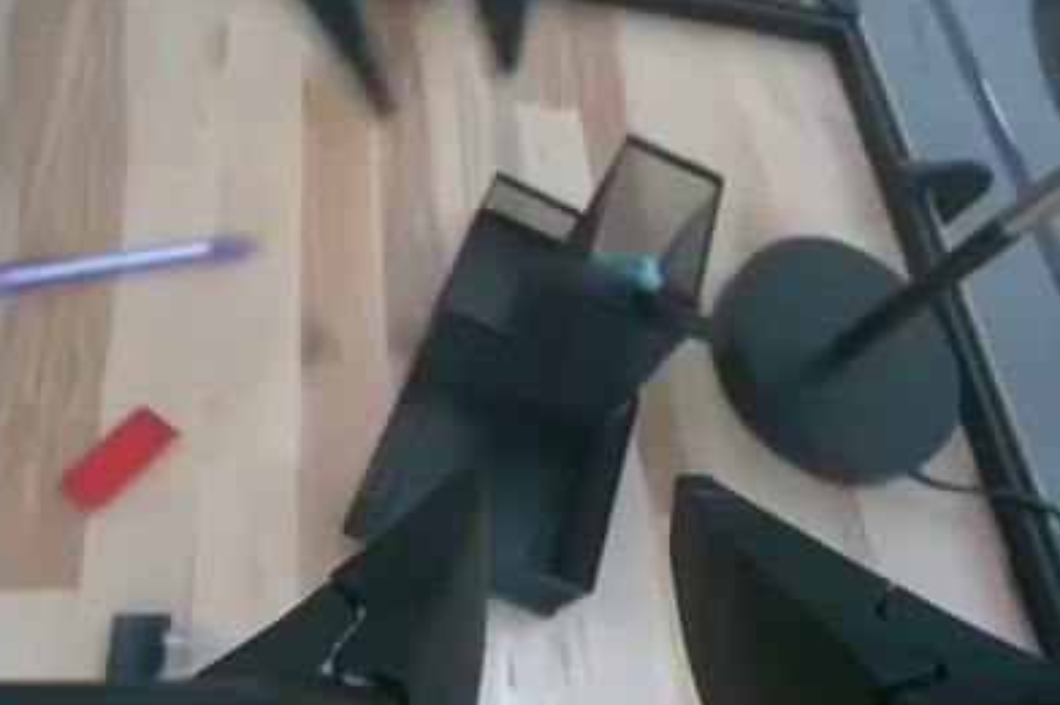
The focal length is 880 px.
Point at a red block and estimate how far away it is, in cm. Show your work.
Position in the image: (145, 435)
Opposite edges: (73, 502), (158, 417)
Size in pixels = √((158 - 73)² + (502 - 417)²) = 120 px
Physical size ≈ 4.9 cm
Distance from the camera = focal length · physical size / size in pixels = 880 · 4.9 / 120 = 35.9 cm
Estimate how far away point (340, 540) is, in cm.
39.6
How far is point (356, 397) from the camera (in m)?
0.43
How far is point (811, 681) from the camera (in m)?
0.07
